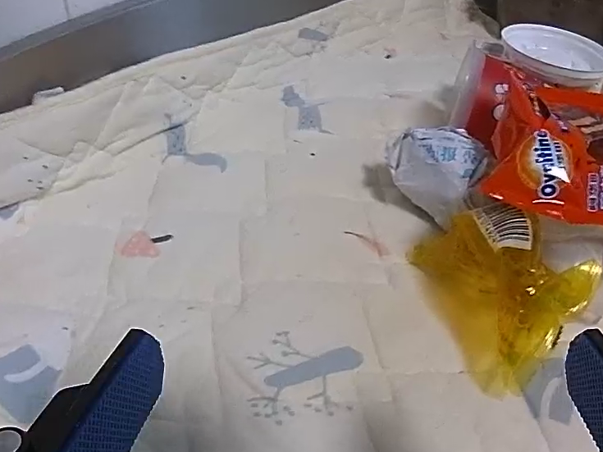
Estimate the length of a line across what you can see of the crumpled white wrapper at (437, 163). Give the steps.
Actual size ≈ 5.3 cm
Endpoints: (408, 199), (463, 133)
Size in the image = √((463 - 408)² + (199 - 133)²) = 86 px
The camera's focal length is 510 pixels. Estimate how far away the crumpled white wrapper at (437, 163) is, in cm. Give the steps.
Distance from the camera = focal length × actual size / size in the image = 510 × 5.3 / 86 = 31.4 cm
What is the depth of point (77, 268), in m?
0.262
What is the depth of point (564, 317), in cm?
21.9
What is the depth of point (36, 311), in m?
0.231
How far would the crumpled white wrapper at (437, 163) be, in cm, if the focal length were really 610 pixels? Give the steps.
Distance from the camera = focal length × actual size / size in the image = 610 × 5.3 / 86 = 37.6 cm
